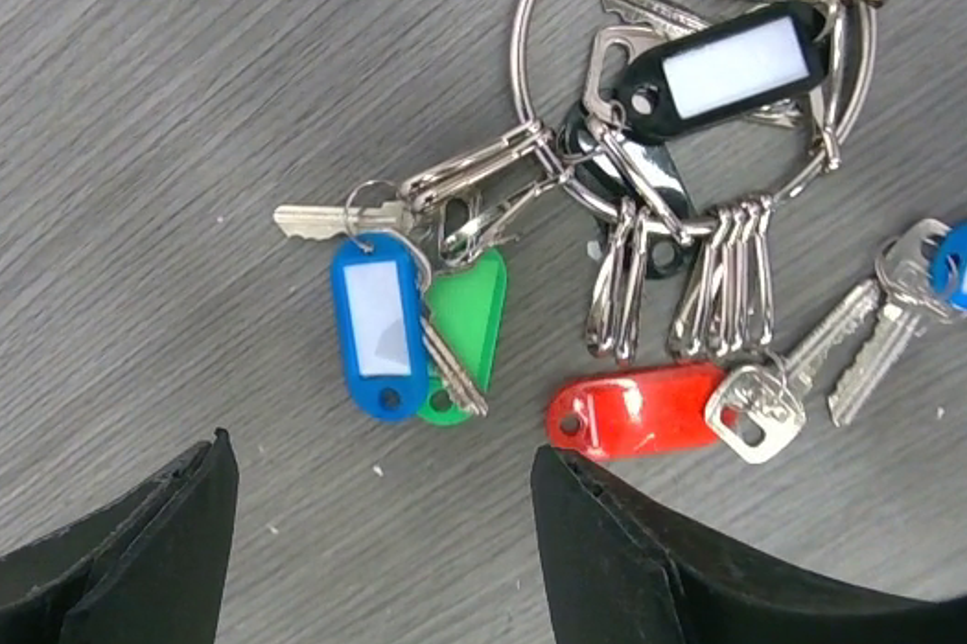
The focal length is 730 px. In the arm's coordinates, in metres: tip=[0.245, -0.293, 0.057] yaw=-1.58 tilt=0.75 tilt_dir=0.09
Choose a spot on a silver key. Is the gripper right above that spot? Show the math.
Silver key: at (912, 308)
Going straight down, the gripper lands at: (405, 424)
Offset right in the picture ~ 0.126 m
Offset up in the picture ~ 0.033 m
Picture right, in the arm's axes = (cos(yaw), sin(yaw)) = (cos(-1.58), sin(-1.58)) = (-0.009, -1.000)
Picture up, in the arm's axes = (-sin(yaw), cos(yaw)) = (1.000, -0.009)
Move = offset right * picture right + offset up * picture up = 0.126 * (-0.009, -1.000) + 0.033 * (1.000, -0.009) = (0.032, -0.126) m
Goal = tip + move = (0.245, -0.293) + (0.032, -0.126) = (0.277, -0.419) m
Distance to move = sqrt(0.032**2 + (-0.126)**2) = 0.130 m
Lined up (within 0.02 m)? 0.130 >= 0.02, so no
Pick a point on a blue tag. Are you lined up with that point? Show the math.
Blue tag: at (372, 276)
Going straight down, the gripper lands at: (405, 424)
Offset right in the picture ~ -0.007 m
Offset up in the picture ~ 0.039 m
Picture right, in the arm's axes = (cos(yaw), sin(yaw)) = (cos(-1.58), sin(-1.58)) = (-0.009, -1.000)
Picture up, in the arm's axes = (-sin(yaw), cos(yaw)) = (1.000, -0.009)
Move = offset right * picture right + offset up * picture up = -0.007 * (-0.009, -1.000) + 0.039 * (1.000, -0.009) = (0.039, 0.007) m
Goal = tip + move = (0.245, -0.293) + (0.039, 0.007) = (0.284, -0.286) m
Distance to move = sqrt(0.039**2 + 0.007**2) = 0.040 m
Lined up (within 0.02 m)? 0.040 >= 0.02, so no
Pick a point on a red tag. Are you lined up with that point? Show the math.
Red tag: at (643, 411)
Going straight down, the gripper lands at: (405, 424)
Offset right in the picture ~ 0.061 m
Offset up in the picture ~ 0.006 m
Picture right, in the arm's axes = (cos(yaw), sin(yaw)) = (cos(-1.58), sin(-1.58)) = (-0.009, -1.000)
Picture up, in the arm's axes = (-sin(yaw), cos(yaw)) = (1.000, -0.009)
Move = offset right * picture right + offset up * picture up = 0.061 * (-0.009, -1.000) + 0.006 * (1.000, -0.009) = (0.005, -0.061) m
Goal = tip + move = (0.245, -0.293) + (0.005, -0.061) = (0.250, -0.354) m
Distance to move = sqrt(0.005**2 + (-0.061)**2) = 0.061 m
Lined up (within 0.02 m)? 0.061 >= 0.02, so no
